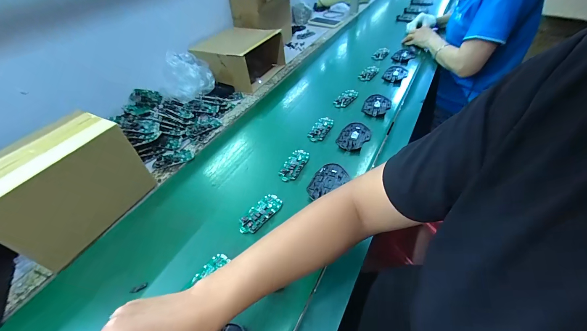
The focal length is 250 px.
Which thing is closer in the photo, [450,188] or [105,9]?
[450,188]

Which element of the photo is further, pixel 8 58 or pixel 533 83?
pixel 8 58

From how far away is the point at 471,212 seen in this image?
0.230m

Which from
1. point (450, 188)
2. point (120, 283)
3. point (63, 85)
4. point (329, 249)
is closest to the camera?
point (450, 188)

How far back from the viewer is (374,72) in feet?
2.924

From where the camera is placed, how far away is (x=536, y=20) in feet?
2.550

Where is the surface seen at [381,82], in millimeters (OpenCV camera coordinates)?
(295, -278, 851)

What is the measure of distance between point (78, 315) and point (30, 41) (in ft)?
6.025

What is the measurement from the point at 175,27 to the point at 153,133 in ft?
3.541

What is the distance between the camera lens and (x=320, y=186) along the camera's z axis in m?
0.548

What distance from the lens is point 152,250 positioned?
50.0cm

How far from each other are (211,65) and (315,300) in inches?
28.58

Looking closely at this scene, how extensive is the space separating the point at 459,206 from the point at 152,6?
1632 millimetres

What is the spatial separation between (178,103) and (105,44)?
123.8 centimetres

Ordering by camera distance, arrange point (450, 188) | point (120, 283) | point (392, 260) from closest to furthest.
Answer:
1. point (450, 188)
2. point (120, 283)
3. point (392, 260)

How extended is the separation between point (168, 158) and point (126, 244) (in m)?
0.220

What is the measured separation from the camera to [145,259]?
49.4 centimetres

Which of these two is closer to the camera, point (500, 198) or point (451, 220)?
point (500, 198)

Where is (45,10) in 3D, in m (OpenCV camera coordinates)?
(-1.362, -0.849, 1.396)

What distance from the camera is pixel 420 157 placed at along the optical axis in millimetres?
278

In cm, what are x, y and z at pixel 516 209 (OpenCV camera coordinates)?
(16.9, 3.3, 19.3)

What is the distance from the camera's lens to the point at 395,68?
0.917 m

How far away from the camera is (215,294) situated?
0.289m
